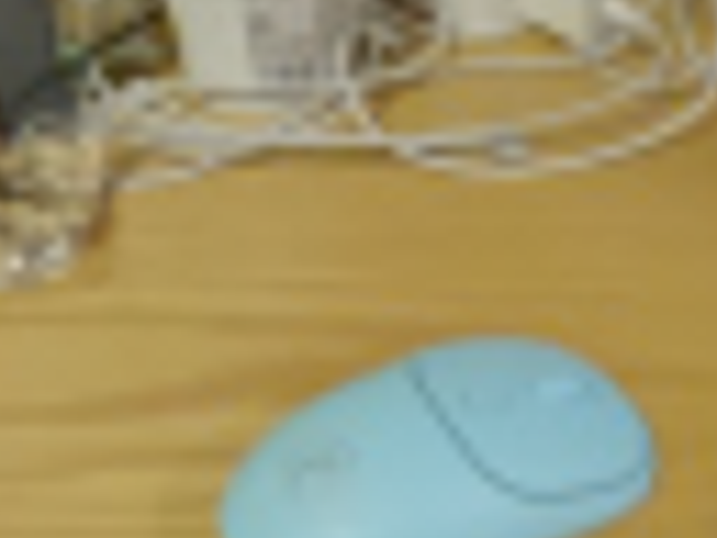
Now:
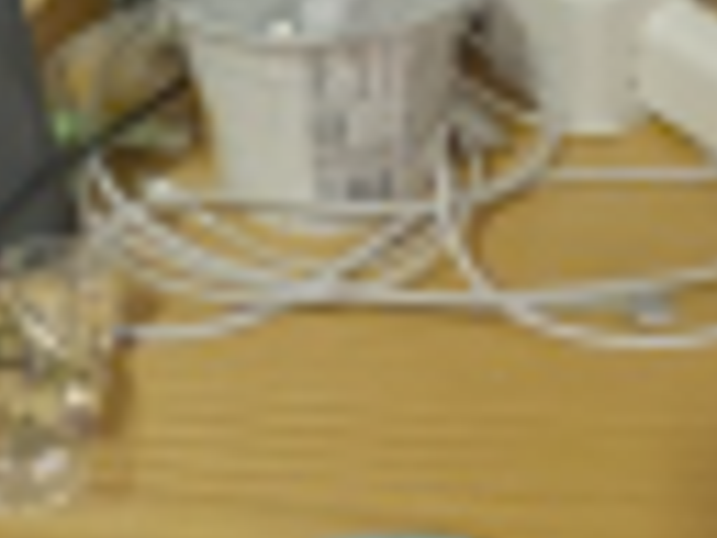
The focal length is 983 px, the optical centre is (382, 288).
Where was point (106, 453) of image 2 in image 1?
[93, 258]
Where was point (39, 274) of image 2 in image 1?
[46, 138]
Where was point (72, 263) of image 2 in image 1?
[71, 130]
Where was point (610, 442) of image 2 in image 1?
[469, 234]
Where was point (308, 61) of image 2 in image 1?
out of view
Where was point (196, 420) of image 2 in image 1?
[161, 233]
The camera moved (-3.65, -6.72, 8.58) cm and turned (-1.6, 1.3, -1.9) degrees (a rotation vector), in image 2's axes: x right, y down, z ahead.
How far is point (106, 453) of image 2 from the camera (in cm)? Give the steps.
In image 1: (93, 258)
Lens distortion: too large to triangulate
Estimated depth ~ 25.1 cm
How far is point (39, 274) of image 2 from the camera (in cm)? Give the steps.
In image 1: (46, 138)
Lens distortion: too large to triangulate
Estimated depth ~ 26.9 cm
